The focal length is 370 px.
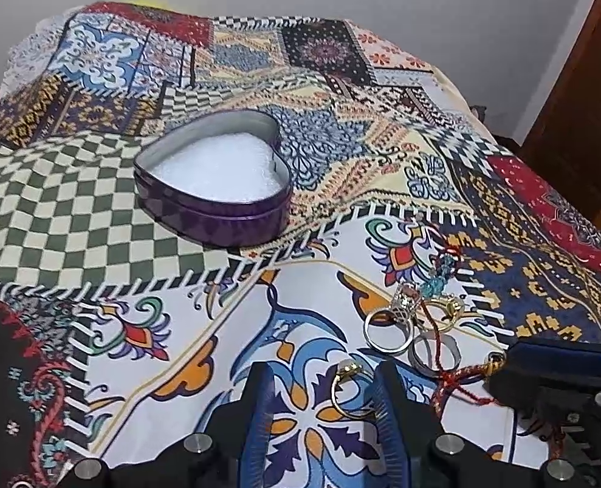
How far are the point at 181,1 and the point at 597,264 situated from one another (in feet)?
4.60

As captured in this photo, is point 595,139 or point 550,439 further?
point 595,139

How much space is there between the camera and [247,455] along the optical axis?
0.246 feet

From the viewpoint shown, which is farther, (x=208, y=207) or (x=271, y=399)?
(x=208, y=207)

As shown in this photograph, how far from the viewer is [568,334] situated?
15.0 cm

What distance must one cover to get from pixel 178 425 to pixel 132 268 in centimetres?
10.3

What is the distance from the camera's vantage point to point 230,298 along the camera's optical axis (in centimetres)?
18.9

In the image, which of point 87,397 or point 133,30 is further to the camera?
point 133,30

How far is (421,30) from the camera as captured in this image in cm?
139.4

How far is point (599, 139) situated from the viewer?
4.583ft

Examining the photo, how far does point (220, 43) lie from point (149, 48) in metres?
0.20

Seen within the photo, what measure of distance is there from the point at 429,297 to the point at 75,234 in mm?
211

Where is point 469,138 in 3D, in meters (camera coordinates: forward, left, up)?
(0.378, -0.187, 0.123)

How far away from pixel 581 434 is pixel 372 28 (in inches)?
63.22

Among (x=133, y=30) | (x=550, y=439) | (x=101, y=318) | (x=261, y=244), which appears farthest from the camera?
(x=133, y=30)

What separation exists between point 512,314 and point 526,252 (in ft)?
0.23

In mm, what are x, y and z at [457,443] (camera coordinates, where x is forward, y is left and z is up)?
(69, -35, -44)

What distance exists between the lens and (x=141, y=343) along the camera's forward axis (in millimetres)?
161

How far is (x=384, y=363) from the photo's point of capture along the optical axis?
0.11 metres

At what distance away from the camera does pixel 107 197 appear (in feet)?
0.75

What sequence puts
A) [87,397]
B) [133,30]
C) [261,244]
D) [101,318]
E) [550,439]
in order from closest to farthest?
[550,439] < [87,397] < [101,318] < [261,244] < [133,30]

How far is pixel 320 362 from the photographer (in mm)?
133

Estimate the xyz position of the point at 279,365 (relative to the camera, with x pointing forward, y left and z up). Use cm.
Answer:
(13.4, 0.8, -4.5)
